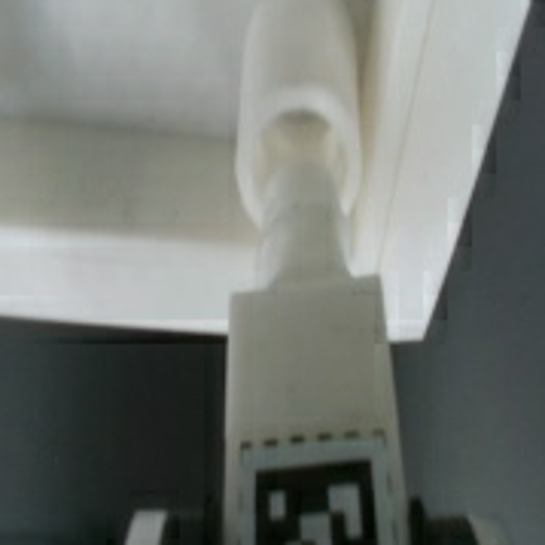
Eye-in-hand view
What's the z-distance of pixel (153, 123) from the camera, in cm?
Pixel (153, 123) is at a depth of 15.8 centimetres.
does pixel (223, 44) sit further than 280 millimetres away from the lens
No
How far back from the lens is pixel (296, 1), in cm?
The camera sees pixel (296, 1) at a depth of 12.9 centimetres.
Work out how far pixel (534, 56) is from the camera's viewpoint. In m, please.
In this image, the depth of pixel (534, 56) is roughly 0.146 metres.
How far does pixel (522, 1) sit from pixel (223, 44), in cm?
Pixel (522, 1) lies at a distance from pixel (223, 44) of about 7.9 centimetres.
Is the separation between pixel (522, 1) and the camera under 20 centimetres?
Yes
